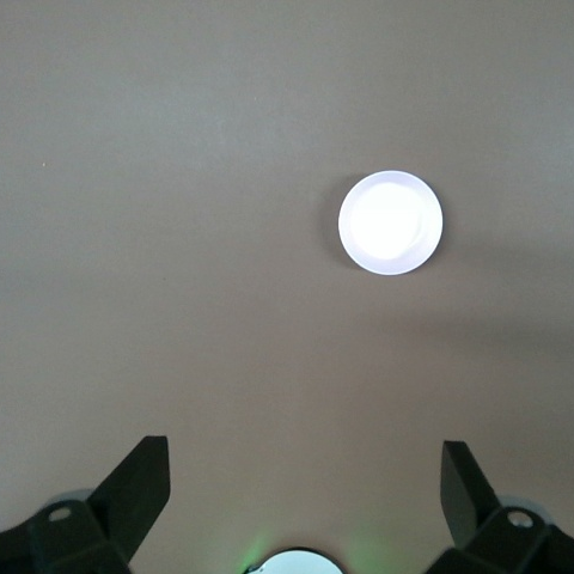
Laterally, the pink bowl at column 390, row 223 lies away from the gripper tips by 3.1 in right.
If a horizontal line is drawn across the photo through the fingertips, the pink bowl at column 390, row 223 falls above it.
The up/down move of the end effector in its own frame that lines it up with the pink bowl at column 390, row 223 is 4.4 in up.
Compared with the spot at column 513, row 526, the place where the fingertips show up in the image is higher.
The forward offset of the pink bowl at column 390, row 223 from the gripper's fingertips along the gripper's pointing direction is 16.8 in.
